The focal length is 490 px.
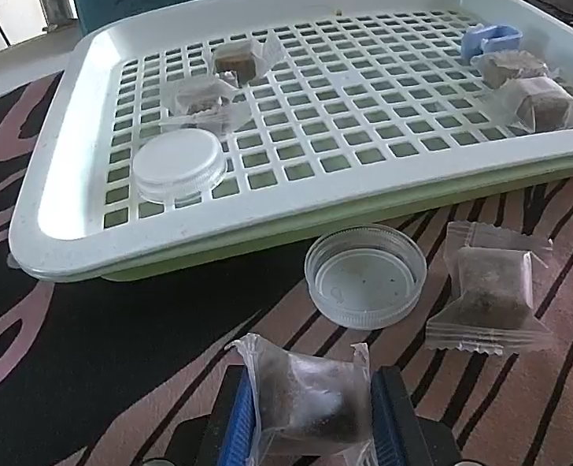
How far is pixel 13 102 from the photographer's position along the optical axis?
31.3cm

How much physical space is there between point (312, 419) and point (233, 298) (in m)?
0.07

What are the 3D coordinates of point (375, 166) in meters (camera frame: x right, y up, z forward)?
(0.029, 0.022, 0.156)

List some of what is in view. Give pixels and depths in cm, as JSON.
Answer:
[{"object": "wrapped snack packet", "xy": [306, 405], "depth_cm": 11.4}]

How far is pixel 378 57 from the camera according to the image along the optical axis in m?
0.28

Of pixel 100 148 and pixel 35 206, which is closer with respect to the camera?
pixel 35 206

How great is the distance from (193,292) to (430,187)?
9.1cm

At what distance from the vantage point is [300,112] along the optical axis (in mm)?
237

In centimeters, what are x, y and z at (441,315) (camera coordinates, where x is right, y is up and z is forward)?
(4.7, -2.5, 14.0)

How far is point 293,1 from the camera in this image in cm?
33.2

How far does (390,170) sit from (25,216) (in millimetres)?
131

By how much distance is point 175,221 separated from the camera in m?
0.15

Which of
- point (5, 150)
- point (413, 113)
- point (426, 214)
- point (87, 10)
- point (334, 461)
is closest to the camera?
point (334, 461)

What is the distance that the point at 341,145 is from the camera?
211 millimetres

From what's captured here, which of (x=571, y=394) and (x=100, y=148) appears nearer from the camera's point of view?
(x=571, y=394)

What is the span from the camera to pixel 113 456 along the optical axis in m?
0.13

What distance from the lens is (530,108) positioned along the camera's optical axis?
0.20 m

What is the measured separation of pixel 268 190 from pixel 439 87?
5.72 inches
